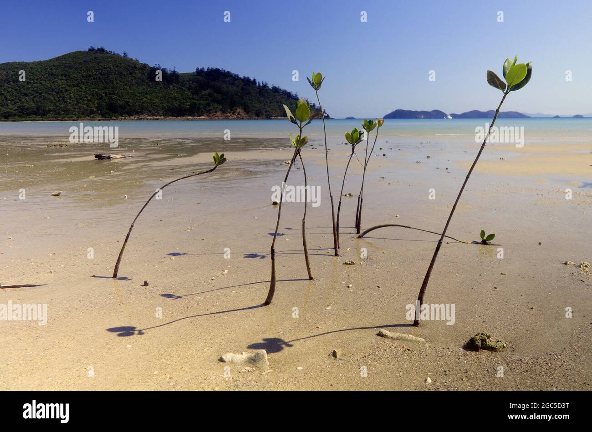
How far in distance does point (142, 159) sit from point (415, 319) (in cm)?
1445

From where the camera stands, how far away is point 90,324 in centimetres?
326

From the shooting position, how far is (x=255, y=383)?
2.52 m

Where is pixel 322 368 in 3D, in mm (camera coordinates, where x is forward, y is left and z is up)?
(2703, -181, -1055)

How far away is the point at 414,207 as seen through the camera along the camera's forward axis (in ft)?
25.0

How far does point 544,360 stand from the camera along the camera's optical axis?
2.79 metres

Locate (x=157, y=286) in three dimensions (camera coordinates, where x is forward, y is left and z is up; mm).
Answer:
(4074, 1441, -736)

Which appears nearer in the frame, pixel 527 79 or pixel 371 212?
pixel 527 79

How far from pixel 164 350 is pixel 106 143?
2435 centimetres

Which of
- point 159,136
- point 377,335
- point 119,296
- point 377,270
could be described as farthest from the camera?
point 159,136

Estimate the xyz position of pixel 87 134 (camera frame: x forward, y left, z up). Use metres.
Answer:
(34.06, 18.16, 7.14)

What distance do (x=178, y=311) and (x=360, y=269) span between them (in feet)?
7.07

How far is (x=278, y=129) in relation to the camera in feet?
164

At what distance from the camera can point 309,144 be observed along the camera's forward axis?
974 inches

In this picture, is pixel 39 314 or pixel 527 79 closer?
pixel 527 79

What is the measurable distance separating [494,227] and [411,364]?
13.9 ft

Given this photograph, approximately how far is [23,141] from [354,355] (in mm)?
28290

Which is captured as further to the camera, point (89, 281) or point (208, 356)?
point (89, 281)

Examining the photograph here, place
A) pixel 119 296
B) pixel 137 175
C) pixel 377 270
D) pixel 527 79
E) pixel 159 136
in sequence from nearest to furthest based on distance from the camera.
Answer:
pixel 527 79
pixel 119 296
pixel 377 270
pixel 137 175
pixel 159 136

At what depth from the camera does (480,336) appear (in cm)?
300

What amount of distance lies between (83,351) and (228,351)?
1047 millimetres

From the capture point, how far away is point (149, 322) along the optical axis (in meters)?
3.33

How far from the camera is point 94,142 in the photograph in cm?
2442
